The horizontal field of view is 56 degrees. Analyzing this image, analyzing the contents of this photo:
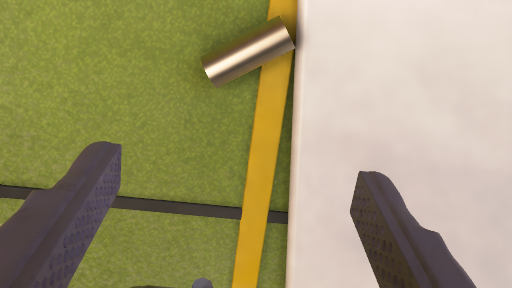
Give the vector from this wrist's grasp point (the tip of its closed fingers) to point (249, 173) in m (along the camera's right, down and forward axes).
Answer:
(0.002, 0.005, 0.107)

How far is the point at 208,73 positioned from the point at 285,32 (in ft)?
0.138

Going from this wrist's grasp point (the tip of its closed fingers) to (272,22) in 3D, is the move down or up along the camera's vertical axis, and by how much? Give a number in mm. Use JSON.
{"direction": "up", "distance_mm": 71}

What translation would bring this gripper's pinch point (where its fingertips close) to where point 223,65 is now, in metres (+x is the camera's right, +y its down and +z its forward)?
(-0.010, -0.050, 0.068)

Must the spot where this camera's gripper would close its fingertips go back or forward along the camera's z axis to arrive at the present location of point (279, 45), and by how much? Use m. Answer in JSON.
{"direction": "forward", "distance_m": 0.065}

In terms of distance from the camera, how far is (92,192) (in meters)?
0.131

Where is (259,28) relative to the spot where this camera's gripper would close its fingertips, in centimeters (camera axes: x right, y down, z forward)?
(0.7, -6.8, 6.7)

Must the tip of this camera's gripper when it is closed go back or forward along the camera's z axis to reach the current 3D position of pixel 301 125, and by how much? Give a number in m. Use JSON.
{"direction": "forward", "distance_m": 0.089}

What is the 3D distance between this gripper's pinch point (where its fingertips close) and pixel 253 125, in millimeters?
99

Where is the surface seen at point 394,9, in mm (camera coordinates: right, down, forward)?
(67, -66, 236)

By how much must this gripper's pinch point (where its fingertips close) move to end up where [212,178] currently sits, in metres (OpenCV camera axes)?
(-0.019, 0.008, 0.110)

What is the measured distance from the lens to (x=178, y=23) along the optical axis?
24.5 centimetres

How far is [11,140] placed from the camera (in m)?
0.266

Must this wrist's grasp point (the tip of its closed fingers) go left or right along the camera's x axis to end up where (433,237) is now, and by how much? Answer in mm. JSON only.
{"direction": "right", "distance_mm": 53}

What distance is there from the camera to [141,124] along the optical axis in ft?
0.868

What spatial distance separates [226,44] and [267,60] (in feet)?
0.071

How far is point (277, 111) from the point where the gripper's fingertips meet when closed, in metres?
0.099

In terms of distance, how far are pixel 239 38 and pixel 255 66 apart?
0.016 m

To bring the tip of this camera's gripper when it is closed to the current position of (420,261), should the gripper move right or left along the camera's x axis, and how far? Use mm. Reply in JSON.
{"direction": "right", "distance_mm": 46}

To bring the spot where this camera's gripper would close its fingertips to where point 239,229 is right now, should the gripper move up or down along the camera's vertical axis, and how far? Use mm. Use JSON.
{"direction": "down", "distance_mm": 39}
